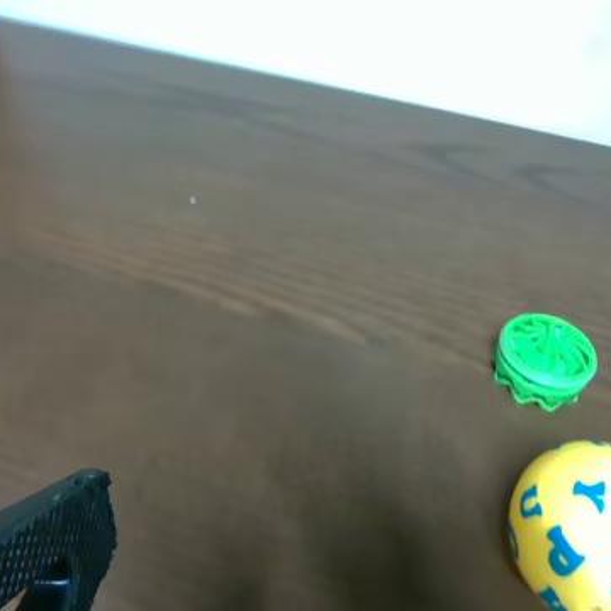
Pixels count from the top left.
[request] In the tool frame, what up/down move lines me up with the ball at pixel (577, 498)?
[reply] 6.8 cm down
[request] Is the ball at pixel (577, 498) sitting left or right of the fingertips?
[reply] Right
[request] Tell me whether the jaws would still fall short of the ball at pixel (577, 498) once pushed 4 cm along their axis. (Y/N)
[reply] Y
